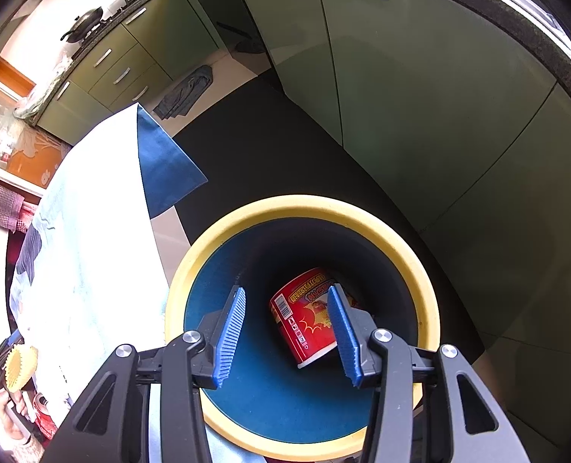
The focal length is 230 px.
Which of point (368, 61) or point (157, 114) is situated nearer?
point (368, 61)

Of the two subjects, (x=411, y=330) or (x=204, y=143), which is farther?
(x=204, y=143)

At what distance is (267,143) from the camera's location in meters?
0.94

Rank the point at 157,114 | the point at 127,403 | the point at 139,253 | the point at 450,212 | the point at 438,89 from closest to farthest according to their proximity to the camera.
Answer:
the point at 127,403
the point at 139,253
the point at 438,89
the point at 450,212
the point at 157,114

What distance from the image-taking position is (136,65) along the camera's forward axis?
3.208ft

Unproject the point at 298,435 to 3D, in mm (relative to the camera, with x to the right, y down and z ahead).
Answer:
(12, 179, 145)

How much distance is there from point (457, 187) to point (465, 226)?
0.10 m

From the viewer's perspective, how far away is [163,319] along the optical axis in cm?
19.4

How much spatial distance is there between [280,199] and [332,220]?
45 mm

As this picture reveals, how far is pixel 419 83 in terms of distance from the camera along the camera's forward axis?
10.45 inches

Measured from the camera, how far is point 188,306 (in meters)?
0.20

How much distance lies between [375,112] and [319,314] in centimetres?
44.6

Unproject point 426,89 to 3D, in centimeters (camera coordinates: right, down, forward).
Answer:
(22.0, -22.3, 26.3)

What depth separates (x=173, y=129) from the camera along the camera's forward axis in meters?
1.22

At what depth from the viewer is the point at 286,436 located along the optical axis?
0.15 metres

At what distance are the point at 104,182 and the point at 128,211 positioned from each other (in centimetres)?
5.0

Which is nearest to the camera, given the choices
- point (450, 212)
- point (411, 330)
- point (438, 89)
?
point (411, 330)

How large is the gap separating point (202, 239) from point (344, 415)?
0.682 ft

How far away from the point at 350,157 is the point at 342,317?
2.664 ft

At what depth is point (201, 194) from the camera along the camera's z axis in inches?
38.71

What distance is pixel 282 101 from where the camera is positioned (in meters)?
0.97

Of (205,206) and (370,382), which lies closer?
(370,382)

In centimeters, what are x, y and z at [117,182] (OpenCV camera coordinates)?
(-20.0, -6.0, 22.1)
